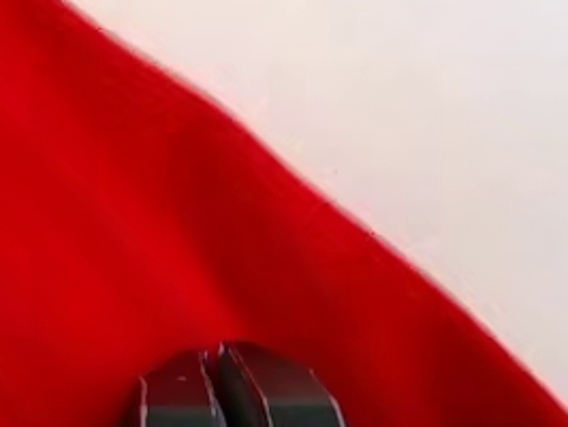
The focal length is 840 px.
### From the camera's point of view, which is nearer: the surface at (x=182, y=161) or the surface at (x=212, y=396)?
The surface at (x=212, y=396).

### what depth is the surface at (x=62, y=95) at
11.0 centimeters.

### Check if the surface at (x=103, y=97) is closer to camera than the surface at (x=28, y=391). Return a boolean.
False

